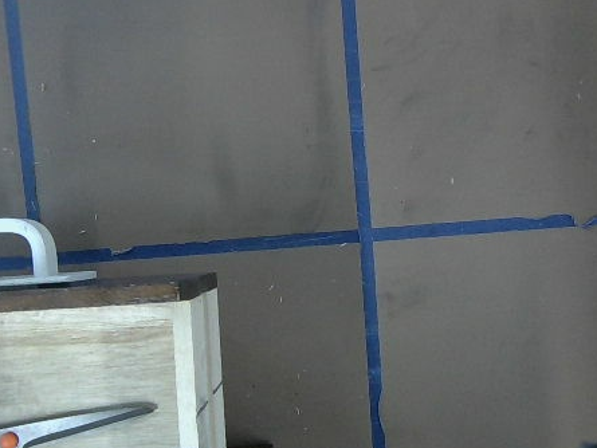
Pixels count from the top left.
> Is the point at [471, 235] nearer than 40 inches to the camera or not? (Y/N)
Y
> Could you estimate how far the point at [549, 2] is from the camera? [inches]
roughly 17.1 inches
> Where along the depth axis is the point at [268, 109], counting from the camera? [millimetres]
roughly 456 millimetres
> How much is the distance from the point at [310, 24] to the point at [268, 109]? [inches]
roughly 2.6 inches
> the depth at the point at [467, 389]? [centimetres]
roughly 46.3 centimetres
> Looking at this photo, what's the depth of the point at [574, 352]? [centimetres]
roughly 45.5 centimetres
